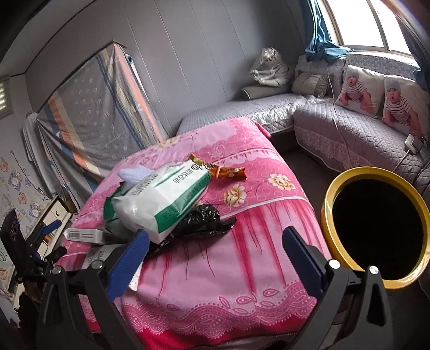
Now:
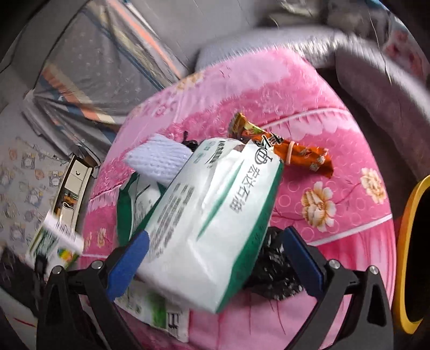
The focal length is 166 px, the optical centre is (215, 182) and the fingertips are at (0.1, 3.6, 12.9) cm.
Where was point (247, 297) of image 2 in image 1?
[185, 252]
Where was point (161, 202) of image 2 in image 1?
[139, 182]
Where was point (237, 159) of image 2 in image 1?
[181, 165]
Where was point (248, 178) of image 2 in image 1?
[185, 173]
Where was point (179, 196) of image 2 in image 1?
[149, 178]
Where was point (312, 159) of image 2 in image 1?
[230, 171]
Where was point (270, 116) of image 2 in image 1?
[215, 159]
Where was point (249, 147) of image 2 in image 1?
[189, 162]
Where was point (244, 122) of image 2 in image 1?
[193, 157]
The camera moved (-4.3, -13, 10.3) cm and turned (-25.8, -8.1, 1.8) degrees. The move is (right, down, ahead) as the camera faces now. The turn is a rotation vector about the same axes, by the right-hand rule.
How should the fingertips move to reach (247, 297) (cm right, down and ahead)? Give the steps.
In image 1: (185, 252)
Lens distortion: too large to triangulate
Depth ~ 14.5 cm
Right of the camera ~ 3.4 cm
Down from the camera ~ 12.3 cm
Offset = (right, down, depth) - fingertips = (3.4, 12.3, 14.5) - (0.1, 3.6, 12.9) = (3.3, 8.7, 1.6) cm
Would closing now pinch that exact spot? no
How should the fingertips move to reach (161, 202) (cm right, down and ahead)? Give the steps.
In image 1: (139, 182)
Lens distortion: small
Corrected for the turn = (139, 182) rotated by (25.8, 8.1, -1.8) degrees = (159, 106)
Parallax in y = 106 - 202 = -96 px
Pixels from centre = 106 - 182 = -76 px
Depth = (focal length * move down - pixels from centre * move ahead) / parallax = (166 * (-13) - (-76) * 10.3) / (-96) = (-2158 - (-782.8)) / (-96) = -1375.2 / (-96) = 14.3 cm
Right of the camera ~ -4.9 cm
Down from the camera ~ 1.8 cm
Offset = (right, down, depth) - fingertips = (-4.9, 1.8, 14.3) - (0.1, 3.6, 12.9) = (-5.0, -1.8, 1.4) cm
Would closing now pinch that exact spot? no
